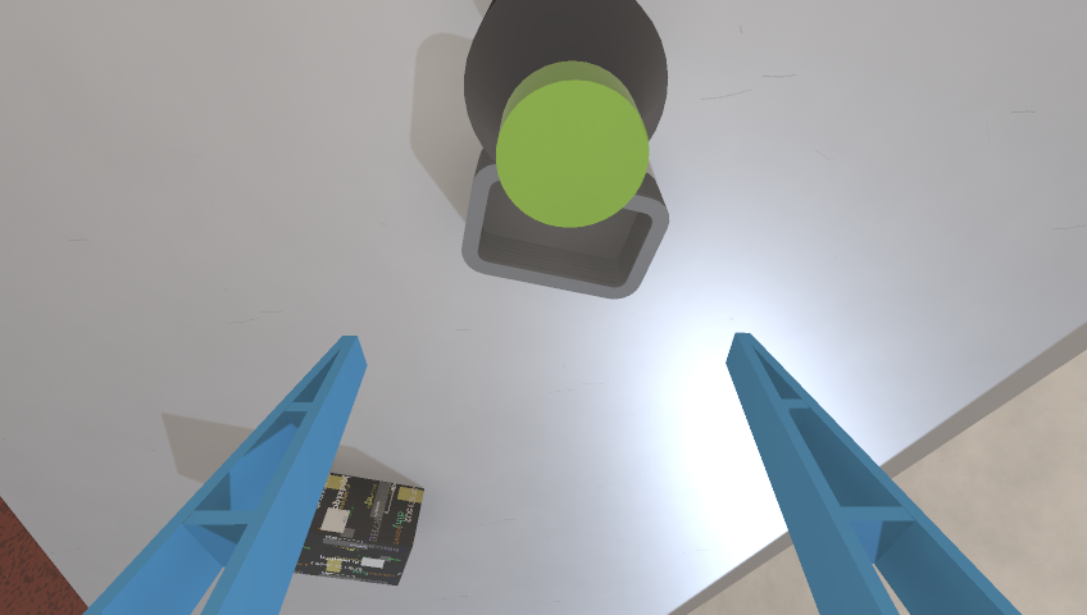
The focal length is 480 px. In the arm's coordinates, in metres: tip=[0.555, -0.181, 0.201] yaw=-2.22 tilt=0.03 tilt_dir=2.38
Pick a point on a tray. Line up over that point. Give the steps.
Tray: at (562, 251)
Going straight down, the gripper lands at: (545, 135)
Gap right in the image ≈ 0.009 m
Gap up in the image ≈ -0.061 m
Image right, in the arm's axes = (cos(yaw), sin(yaw)) = (cos(-2.22), sin(-2.22)) = (-0.605, -0.797)
Image up, in the arm's axes = (-sin(yaw), cos(yaw)) = (0.797, -0.605)
Move = gap right × image right + gap up × image up = 0.009 × (-0.605, -0.797) + (-0.061) × (0.797, -0.605) = (-0.054, 0.030) m
Target = tip + move = (0.555, -0.181) + (-0.054, 0.030) = (0.501, -0.151) m
Distance to move = √((-0.054)² + 0.030²) = 0.062 m
Lined up already (within 0.02 m)? 0.062 ≥ 0.02, so no
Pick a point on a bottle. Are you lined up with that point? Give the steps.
Bottle: at (567, 106)
Going straight down, the gripper lands at: (545, 135)
Gap right in the image ≈ 0.005 m
Gap up in the image ≈ 0.055 m
Image right, in the arm's axes = (cos(yaw), sin(yaw)) = (cos(-2.22), sin(-2.22)) = (-0.605, -0.797)
Image up, in the arm's axes = (-sin(yaw), cos(yaw)) = (0.797, -0.605)
Move = gap right × image right + gap up × image up = 0.005 × (-0.605, -0.797) + 0.055 × (0.797, -0.605) = (0.041, -0.037) m
Target = tip + move = (0.555, -0.181) + (0.041, -0.037) = (0.596, -0.218) m
Distance to move = √(0.041² + (-0.037)²) = 0.055 m
Lined up (within 0.02 m)? 0.055 ≥ 0.02, so no
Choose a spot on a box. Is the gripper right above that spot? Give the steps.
Box: at (362, 531)
Going straight down, the gripper lands at: (545, 135)
Gap right in the image ≈ -0.151 m
Gap up in the image ≈ -0.303 m
Image right, in the arm's axes = (cos(yaw), sin(yaw)) = (cos(-2.22), sin(-2.22)) = (-0.605, -0.797)
Image up, in the arm's axes = (-sin(yaw), cos(yaw)) = (0.797, -0.605)
Move = gap right × image right + gap up × image up = -0.151 × (-0.605, -0.797) + (-0.303) × (0.797, -0.605) = (-0.150, 0.304) m
Target = tip + move = (0.555, -0.181) + (-0.150, 0.304) = (0.405, 0.123) m
Distance to move = √((-0.150)² + 0.304²) = 0.339 m
Lined up (within 0.02 m)? 0.339 ≥ 0.02, so no
